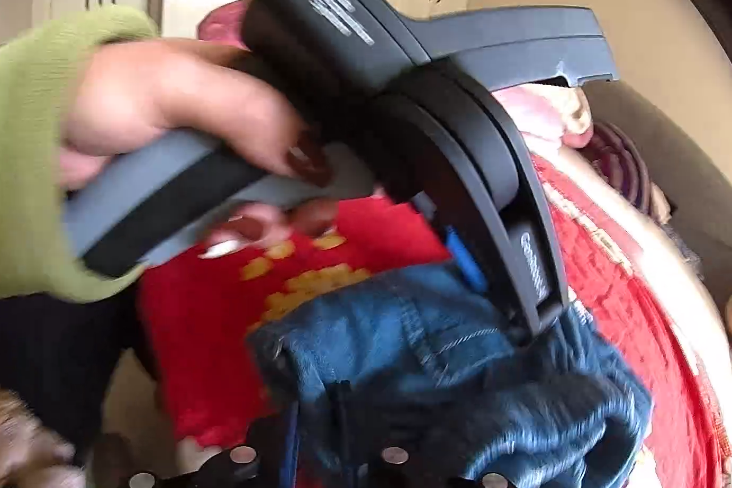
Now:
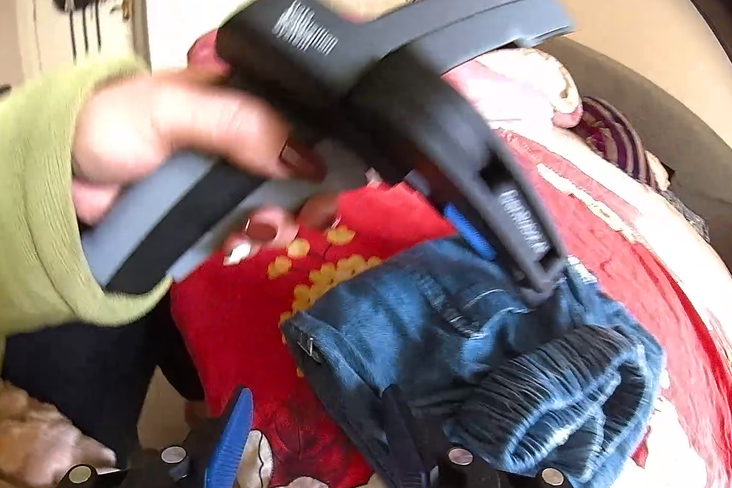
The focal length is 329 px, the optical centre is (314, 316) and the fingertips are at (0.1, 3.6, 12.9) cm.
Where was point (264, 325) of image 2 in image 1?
[232, 330]
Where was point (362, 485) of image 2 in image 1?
out of view
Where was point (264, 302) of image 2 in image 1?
[236, 305]
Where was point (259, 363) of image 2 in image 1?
[221, 371]
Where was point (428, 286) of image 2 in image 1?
[409, 315]
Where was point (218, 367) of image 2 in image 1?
[177, 370]
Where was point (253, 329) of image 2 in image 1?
[220, 333]
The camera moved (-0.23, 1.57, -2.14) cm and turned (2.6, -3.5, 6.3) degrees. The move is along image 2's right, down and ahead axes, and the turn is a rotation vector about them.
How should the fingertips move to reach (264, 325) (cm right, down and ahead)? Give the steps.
In image 1: (232, 330)
Lens distortion: small
Without the rotation = (232, 330) rotated by (-2.6, 3.5, -6.3) degrees = (256, 352)
Disparity in y = 352 - 325 = 27 px
Pixels from centre = 352 - 316 = 36 px
Depth = (focal length * move down - pixels from centre * move ahead) / disparity = (329 * 1.57 - 36 * (-2.14)) / 27 = (516.53 - (-77.04)) / 27 = 593.57 / 27 = 22.0 cm
Right of the camera = (x - centre x) * depth / focal length = (264 - 314) * 22.0 / 329 = -3.3 cm
Down from the camera = (y - centre y) * depth / focal length = (325 - 316) * 22.0 / 329 = 0.6 cm
From the fingertips = (right, down, depth) - fingertips = (-3.3, 0.6, 22.0) - (0.1, 3.6, 12.9) = (-3.4, -3.0, 9.1) cm
Between the fingers? no
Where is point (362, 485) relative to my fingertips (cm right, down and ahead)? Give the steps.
In image 1: out of view, so can't triangulate
Depth by eye: about 14.7 cm
Right of the camera: about 2.4 cm
Down from the camera: about 8.5 cm
From the fingertips = (right, down, depth) - fingertips = (2.4, 8.5, 14.7) - (0.1, 3.6, 12.9) = (2.3, 4.9, 1.8) cm
Between the fingers? no
